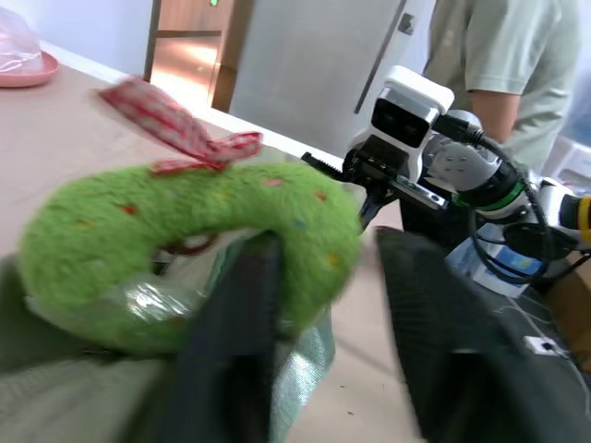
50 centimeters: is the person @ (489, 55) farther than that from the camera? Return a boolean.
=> True
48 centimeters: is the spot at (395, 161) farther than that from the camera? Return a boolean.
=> False
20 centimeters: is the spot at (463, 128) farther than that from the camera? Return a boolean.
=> True
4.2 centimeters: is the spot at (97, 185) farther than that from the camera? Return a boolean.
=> True
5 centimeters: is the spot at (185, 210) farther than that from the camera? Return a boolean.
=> True
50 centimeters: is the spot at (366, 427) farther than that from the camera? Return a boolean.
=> False
